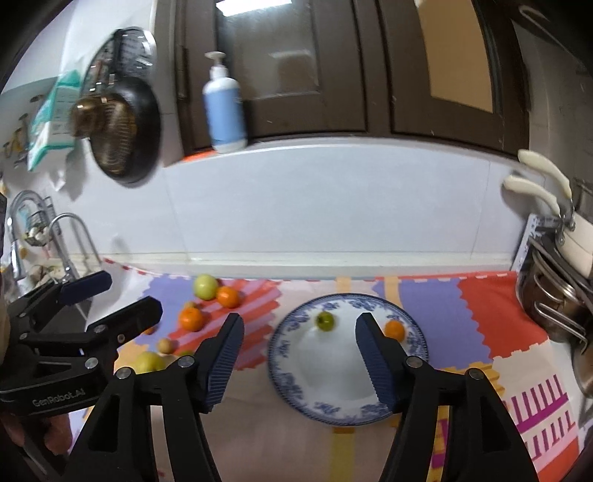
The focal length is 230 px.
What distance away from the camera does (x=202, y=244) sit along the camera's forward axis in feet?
1.404

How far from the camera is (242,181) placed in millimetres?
349

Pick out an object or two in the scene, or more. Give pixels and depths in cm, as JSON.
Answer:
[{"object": "large yellow-green apple", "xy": [148, 363], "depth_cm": 23.2}, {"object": "blue-patterned white plate", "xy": [296, 382], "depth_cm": 24.8}, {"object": "green apple", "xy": [206, 286], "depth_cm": 38.7}, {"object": "small orange", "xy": [394, 329], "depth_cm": 28.1}, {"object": "small green fruit", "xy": [324, 320], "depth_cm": 31.2}]

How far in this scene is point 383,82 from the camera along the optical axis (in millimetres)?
284

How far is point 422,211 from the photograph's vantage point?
334 mm

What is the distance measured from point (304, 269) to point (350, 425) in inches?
10.65

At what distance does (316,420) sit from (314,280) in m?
0.246

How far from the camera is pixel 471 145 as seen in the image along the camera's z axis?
30.6cm

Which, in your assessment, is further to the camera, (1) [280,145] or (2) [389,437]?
(1) [280,145]

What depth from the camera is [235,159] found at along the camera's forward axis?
330 millimetres

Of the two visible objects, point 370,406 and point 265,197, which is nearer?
point 370,406

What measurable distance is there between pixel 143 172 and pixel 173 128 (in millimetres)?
104

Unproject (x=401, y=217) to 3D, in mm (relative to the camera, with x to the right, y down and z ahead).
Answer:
(168, -61, 347)

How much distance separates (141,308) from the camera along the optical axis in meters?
0.110

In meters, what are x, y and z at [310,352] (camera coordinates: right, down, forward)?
(0.014, 0.132, 0.291)

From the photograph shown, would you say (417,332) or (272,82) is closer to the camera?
(417,332)

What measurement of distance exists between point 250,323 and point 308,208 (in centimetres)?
20.6

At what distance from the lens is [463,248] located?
35.5cm
